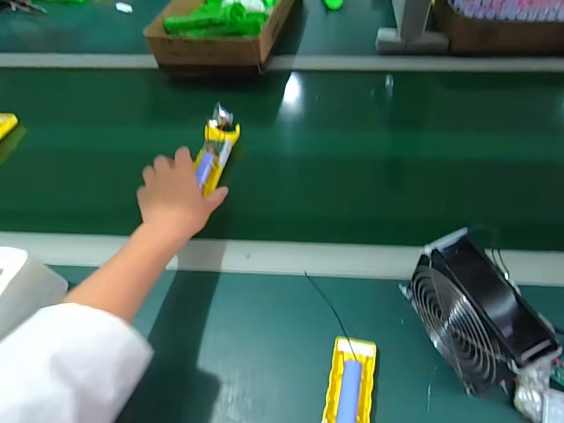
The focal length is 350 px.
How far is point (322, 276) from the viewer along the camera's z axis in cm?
43.7

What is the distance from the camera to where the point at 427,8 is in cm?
60.1

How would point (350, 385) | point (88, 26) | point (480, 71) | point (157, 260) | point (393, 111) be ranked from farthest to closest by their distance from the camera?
point (88, 26) → point (393, 111) → point (480, 71) → point (157, 260) → point (350, 385)

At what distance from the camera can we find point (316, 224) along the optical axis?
0.866m

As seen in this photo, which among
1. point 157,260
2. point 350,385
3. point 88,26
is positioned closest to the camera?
point 350,385

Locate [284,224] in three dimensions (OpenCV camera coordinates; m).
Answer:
(0.011, 0.033, 0.896)

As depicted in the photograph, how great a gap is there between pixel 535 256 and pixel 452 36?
0.450 m

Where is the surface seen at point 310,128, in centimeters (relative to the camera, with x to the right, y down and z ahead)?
(7.5, -20.3, 84.8)

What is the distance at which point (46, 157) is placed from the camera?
731mm

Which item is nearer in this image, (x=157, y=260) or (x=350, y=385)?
(x=350, y=385)

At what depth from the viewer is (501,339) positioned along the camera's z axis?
0.803ft

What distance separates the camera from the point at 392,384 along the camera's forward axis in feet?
1.135

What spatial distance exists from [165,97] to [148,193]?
0.547 metres

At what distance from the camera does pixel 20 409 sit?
0.750 ft

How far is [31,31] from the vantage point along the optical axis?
969 mm

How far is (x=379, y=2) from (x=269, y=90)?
14.71 inches

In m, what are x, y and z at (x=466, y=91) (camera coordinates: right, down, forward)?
(0.369, -0.241, 0.658)

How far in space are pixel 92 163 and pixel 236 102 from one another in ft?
1.130

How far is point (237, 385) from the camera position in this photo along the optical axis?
1.215 feet

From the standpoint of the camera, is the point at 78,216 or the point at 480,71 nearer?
the point at 480,71

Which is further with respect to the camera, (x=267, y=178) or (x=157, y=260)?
(x=267, y=178)

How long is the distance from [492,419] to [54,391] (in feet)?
1.166

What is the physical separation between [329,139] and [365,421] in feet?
2.096
